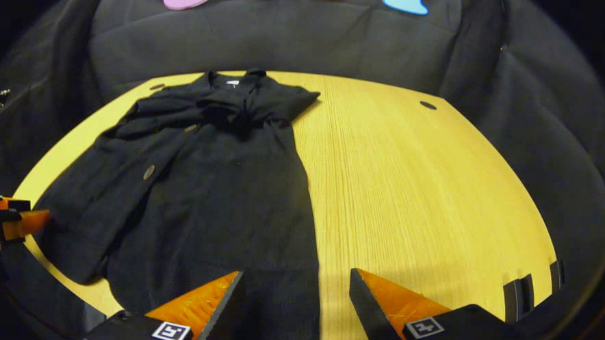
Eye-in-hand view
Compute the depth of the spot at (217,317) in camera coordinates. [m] 0.077 metres
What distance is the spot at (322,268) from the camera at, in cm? 17.0 centimetres
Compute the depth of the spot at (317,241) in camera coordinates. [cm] 19.1 centimetres
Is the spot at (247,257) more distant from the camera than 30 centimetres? no
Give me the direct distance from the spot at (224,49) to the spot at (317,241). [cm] 80.6 centimetres
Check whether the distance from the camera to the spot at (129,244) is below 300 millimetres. yes
